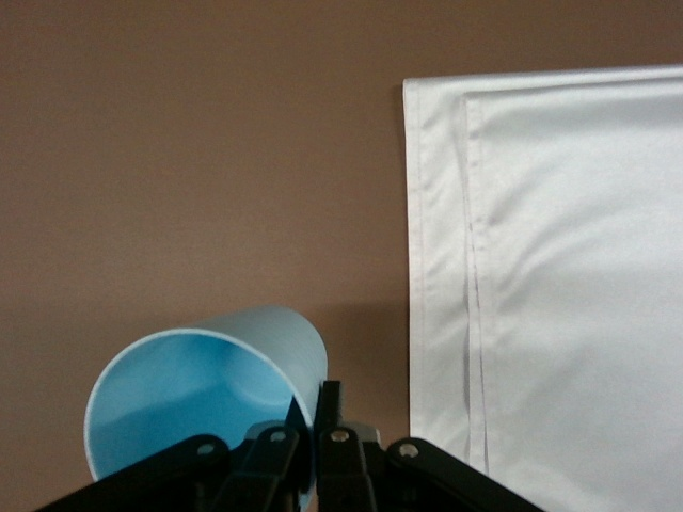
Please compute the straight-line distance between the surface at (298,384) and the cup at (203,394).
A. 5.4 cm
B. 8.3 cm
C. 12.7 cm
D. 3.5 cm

B.

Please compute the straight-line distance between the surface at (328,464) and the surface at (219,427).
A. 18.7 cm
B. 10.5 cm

B.

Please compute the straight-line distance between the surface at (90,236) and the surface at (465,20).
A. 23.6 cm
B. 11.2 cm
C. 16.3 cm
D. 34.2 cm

D.

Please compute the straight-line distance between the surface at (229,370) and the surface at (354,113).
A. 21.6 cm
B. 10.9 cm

A.

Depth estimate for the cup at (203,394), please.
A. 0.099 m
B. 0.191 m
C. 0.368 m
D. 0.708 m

B.

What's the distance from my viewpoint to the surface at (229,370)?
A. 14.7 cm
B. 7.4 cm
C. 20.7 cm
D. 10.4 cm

C.

